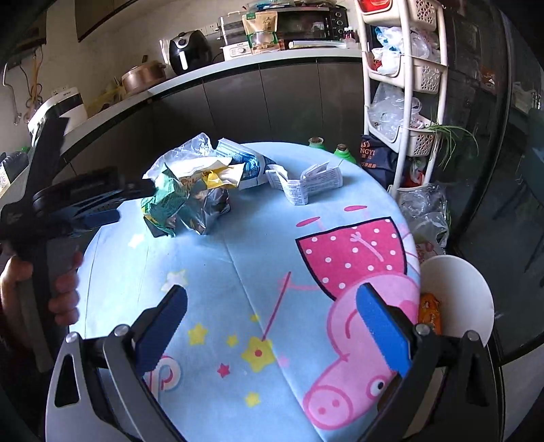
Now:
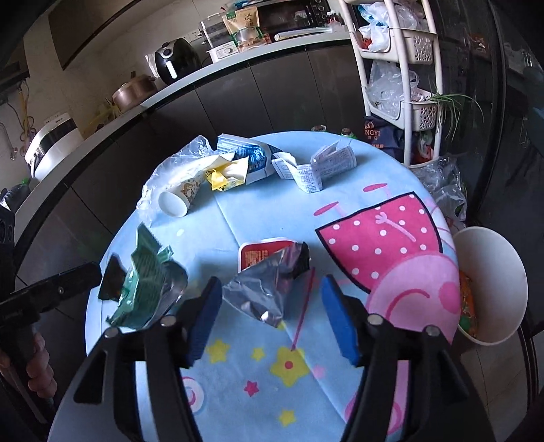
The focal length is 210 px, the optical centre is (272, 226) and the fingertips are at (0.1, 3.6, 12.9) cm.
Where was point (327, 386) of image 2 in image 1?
[290, 375]
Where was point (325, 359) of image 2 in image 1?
[290, 351]
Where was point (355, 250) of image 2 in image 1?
[328, 262]
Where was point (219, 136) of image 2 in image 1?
[219, 140]
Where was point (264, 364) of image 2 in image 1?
[236, 350]
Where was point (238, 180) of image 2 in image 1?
[232, 183]
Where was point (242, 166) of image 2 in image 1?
[237, 171]
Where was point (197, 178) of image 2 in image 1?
[194, 176]
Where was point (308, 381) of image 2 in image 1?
[273, 369]
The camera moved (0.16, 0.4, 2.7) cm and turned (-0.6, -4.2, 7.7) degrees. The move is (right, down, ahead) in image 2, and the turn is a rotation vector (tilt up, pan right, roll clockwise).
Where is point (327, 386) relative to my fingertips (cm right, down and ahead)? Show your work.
In image 1: (290, 375)
Lens distortion: too large to triangulate
Depth ≈ 11.3 cm
Right of the camera ≈ 3.9 cm
Down from the camera ≈ 11.4 cm
Offset = (right, down, depth) - fingertips = (3.9, 11.4, 11.3) - (0.1, 3.6, 12.9) = (3.8, 7.8, -1.6) cm
Between the fingers? no
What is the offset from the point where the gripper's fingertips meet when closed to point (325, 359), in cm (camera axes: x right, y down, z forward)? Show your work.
In image 1: (290, 351)
Lens distortion: too large to triangulate
Depth ≈ 12.8 cm
Right of the camera ≈ 3.8 cm
Down from the camera ≈ 9.8 cm
Offset = (right, down, depth) - fingertips = (3.8, 9.8, 12.8) - (0.1, 3.6, 12.9) = (3.7, 6.2, -0.1) cm
Between the fingers? no
